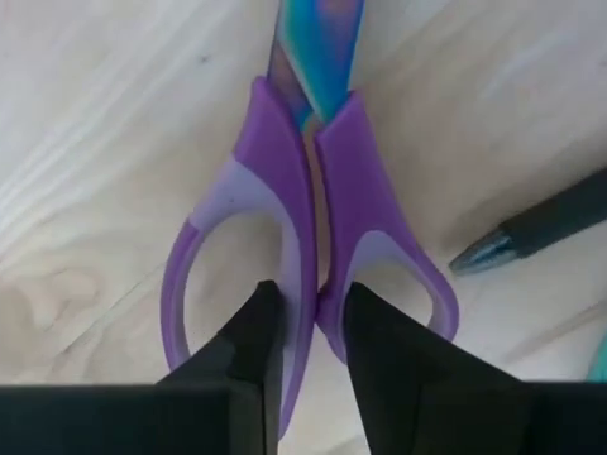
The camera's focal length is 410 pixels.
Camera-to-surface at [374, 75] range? 9.6 cm
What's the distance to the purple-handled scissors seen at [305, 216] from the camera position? 9.1 cm
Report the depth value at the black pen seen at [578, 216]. 10.3 cm
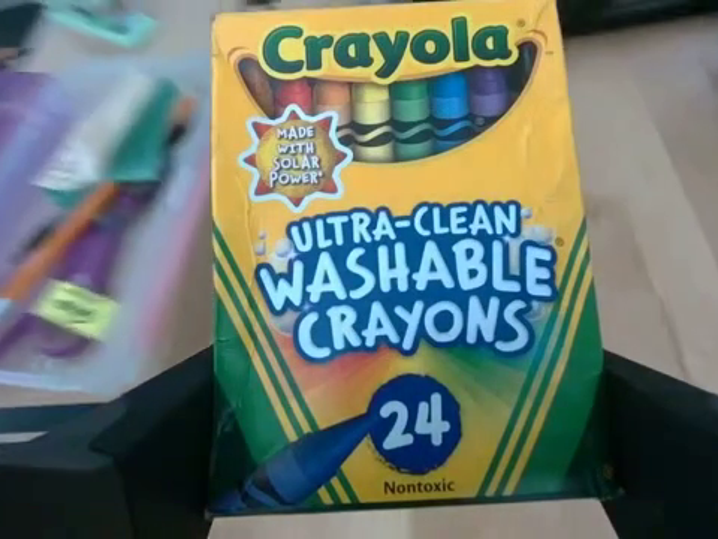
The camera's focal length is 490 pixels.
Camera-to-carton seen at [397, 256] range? 8.7 cm
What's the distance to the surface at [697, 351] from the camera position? 32.4 cm
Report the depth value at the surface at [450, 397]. 8.2 cm
